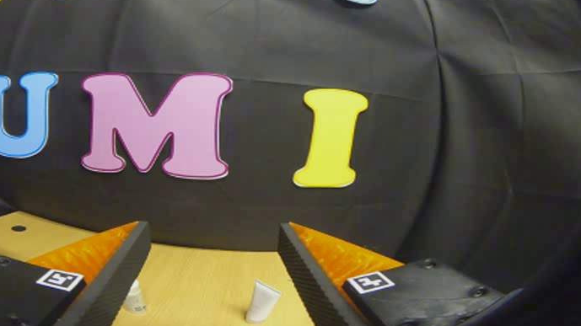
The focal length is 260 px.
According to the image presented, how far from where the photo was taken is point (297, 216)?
2.239ft

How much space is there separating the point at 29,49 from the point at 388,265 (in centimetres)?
90.1

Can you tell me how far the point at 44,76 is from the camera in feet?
1.307

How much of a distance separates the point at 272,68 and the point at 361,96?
248 millimetres

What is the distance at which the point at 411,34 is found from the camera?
0.641 meters

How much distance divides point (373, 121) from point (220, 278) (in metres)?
0.604

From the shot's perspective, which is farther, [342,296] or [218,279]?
[218,279]

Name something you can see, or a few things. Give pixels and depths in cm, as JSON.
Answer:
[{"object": "tube", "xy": [261, 301], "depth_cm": 36.9}, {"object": "pump bottle", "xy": [134, 299], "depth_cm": 33.2}]

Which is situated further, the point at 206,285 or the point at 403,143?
the point at 403,143

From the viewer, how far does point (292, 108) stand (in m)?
0.601

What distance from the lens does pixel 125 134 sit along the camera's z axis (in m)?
0.516

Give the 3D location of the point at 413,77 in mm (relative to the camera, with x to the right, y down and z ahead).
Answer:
(408, -272, 668)

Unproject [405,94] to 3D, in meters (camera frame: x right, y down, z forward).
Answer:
(0.361, -0.210, 0.671)

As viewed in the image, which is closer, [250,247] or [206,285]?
[206,285]

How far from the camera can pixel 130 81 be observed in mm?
487

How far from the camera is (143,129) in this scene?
0.525m

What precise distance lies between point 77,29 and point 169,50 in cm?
31.2

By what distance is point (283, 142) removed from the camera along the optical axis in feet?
2.026
